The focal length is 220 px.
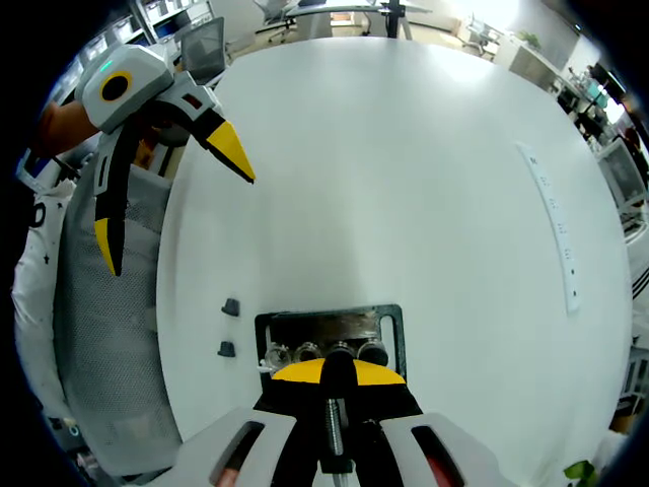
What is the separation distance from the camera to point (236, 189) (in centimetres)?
23.3

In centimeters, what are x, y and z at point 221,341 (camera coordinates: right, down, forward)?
(-11.9, 8.7, 19.2)

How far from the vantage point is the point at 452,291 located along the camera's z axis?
0.191m

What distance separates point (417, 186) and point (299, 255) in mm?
149

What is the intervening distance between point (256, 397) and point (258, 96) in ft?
1.446

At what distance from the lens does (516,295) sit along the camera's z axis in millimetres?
182

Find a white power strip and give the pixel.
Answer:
[558, 228]

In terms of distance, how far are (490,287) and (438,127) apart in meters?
0.228

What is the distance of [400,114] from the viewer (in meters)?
0.250

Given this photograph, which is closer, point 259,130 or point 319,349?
point 319,349

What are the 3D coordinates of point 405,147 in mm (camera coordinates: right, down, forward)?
(88, -139, 234)

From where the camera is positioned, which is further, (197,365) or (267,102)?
(267,102)

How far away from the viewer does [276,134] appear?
0.823ft

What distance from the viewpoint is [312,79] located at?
28.4 cm

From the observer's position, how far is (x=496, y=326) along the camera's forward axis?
17.7 centimetres

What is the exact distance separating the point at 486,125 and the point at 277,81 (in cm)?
38.2

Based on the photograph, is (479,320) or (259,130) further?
(259,130)

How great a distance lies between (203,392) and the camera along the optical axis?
0.178m

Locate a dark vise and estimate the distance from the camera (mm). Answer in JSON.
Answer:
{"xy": [330, 323], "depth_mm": 150}
